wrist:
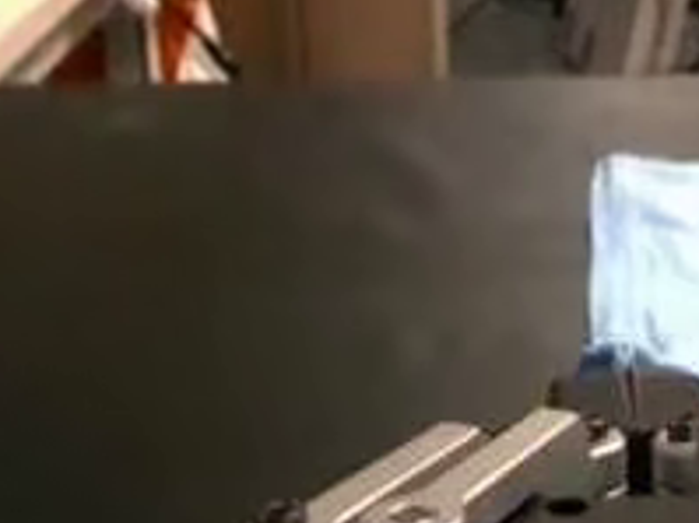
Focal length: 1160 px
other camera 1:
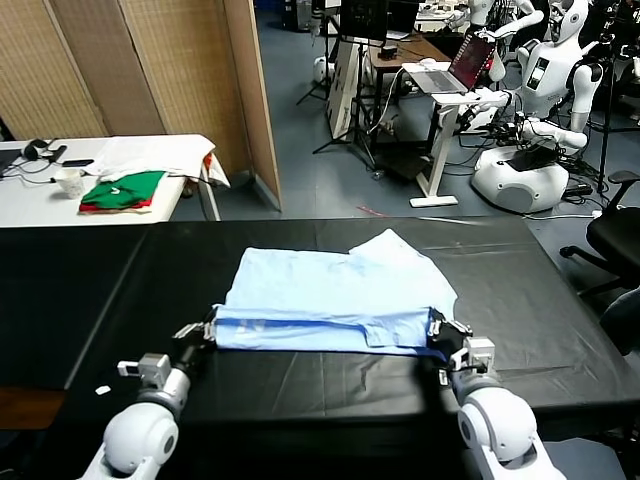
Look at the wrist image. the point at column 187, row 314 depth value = 14.9 inches
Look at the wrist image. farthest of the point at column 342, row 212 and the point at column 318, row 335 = the point at column 342, row 212
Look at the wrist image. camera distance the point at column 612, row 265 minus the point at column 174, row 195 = -3.2 inches
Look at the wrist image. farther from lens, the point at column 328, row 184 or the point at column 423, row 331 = the point at column 328, row 184
